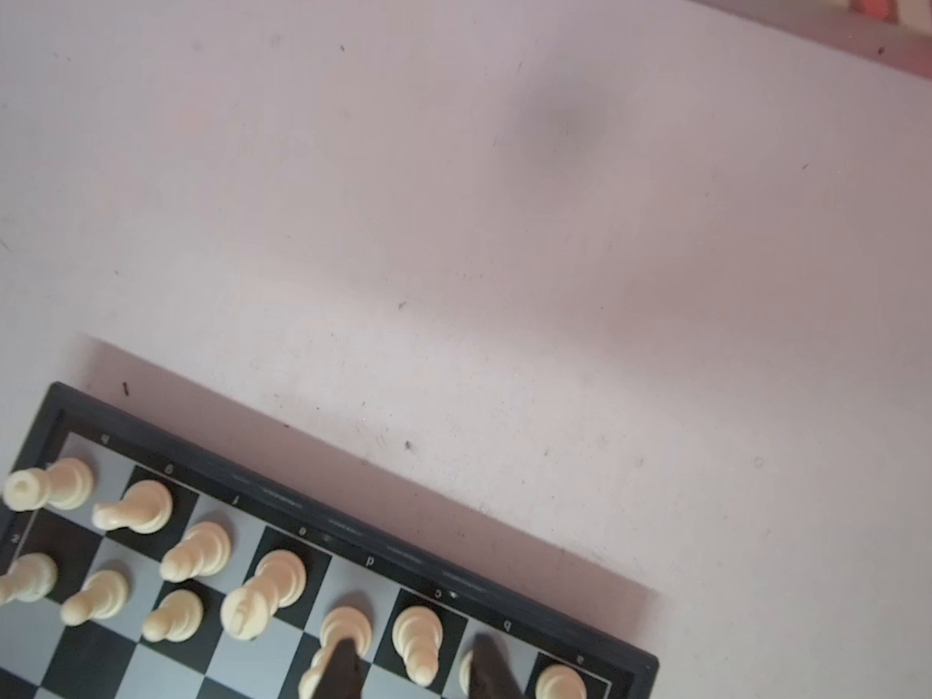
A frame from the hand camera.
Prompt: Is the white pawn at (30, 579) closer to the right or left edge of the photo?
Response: left

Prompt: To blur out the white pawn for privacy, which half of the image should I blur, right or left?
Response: left

